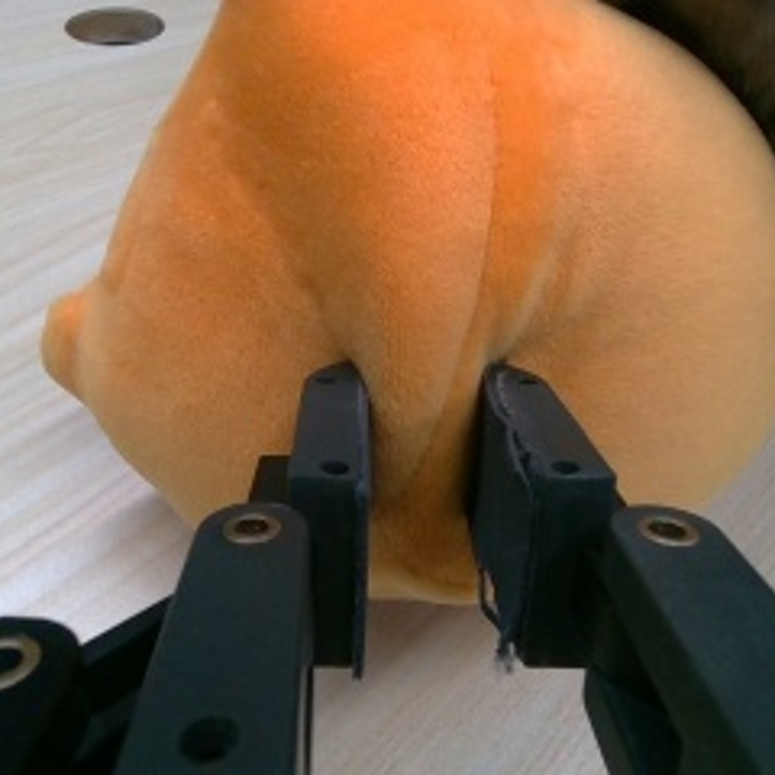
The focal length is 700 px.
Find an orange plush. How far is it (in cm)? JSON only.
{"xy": [460, 185], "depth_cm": 10.3}
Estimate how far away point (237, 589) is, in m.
0.06
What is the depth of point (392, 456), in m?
0.10
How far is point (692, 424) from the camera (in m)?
0.11
